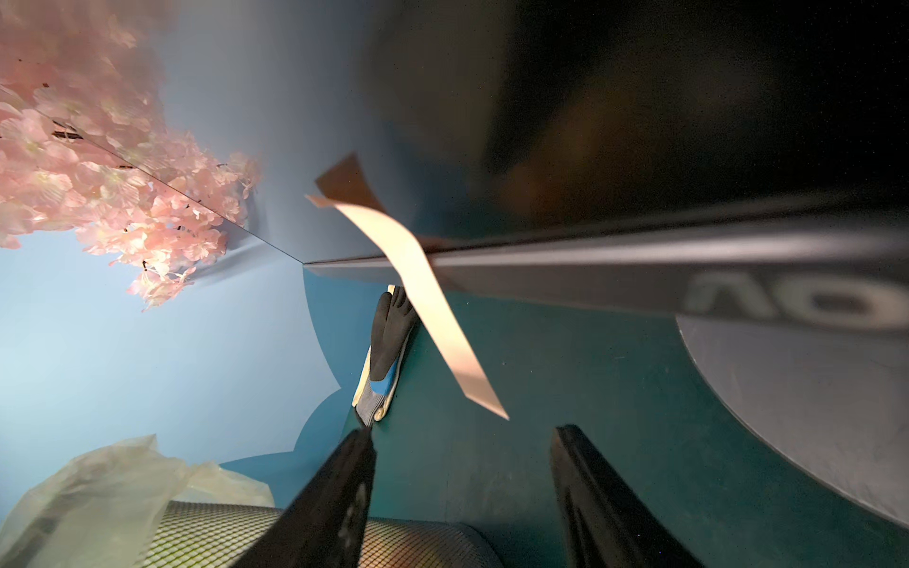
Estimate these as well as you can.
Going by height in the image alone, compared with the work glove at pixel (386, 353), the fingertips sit lower.
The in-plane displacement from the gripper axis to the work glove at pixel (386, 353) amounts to 11.5 centimeters to the left and 25.9 centimeters down.
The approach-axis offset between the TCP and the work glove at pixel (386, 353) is 33.7 centimeters.
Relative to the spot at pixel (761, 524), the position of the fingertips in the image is higher.
